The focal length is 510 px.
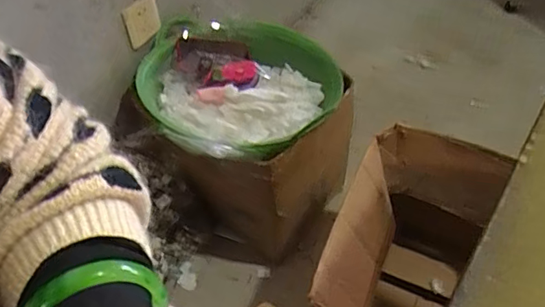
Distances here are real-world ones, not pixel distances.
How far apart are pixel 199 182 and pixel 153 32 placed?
1.039 ft

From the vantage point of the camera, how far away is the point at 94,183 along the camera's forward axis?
0.951 feet

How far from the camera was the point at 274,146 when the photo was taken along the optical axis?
2.916 ft

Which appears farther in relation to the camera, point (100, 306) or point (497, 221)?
point (497, 221)

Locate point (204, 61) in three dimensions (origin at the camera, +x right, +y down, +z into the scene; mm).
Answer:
(-138, -185, 1034)

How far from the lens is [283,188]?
88.9cm

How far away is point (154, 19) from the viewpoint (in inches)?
40.12

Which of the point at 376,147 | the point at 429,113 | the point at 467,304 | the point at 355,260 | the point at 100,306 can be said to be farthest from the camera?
the point at 429,113

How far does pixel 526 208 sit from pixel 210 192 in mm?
763

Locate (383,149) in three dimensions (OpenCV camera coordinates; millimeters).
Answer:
(206, -7, 951)

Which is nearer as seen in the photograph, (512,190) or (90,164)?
(90,164)

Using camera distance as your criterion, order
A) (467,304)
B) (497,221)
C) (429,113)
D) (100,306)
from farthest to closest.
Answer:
(429,113)
(497,221)
(467,304)
(100,306)

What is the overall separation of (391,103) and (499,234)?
118.4cm

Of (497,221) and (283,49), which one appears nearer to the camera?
(497,221)

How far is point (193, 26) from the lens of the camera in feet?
3.65

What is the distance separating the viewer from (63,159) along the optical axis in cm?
29.3

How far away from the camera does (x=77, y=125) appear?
1.033ft

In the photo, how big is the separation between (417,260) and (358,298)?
12.73 inches

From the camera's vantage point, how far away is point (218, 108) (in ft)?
3.24

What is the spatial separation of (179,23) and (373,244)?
614 millimetres

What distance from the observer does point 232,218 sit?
3.494 feet

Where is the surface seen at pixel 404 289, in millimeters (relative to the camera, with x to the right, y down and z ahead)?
(270, 278, 1043)

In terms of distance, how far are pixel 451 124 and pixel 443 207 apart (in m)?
0.52
